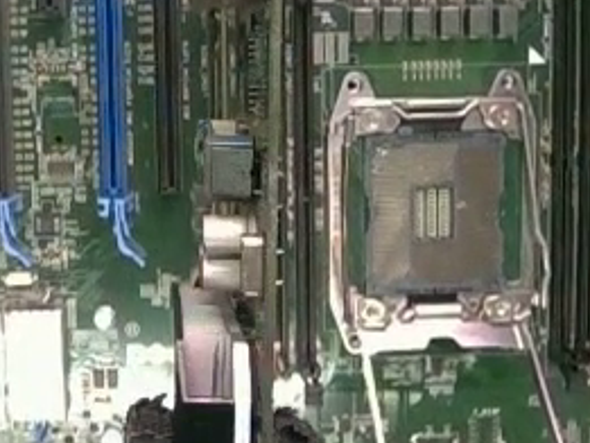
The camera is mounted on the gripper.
Query: please estimate depth for the spot at (x=403, y=401)
Give it in inches.
Result: 13.6
Query: Say the depth of the motherboard at (x=44, y=62). Give it in inches. (Use unknown if it's out of view.)
Result: 12.1
Query: I'd like the distance from the camera to the spot at (x=561, y=367). Give it in inches.
Result: 13.6
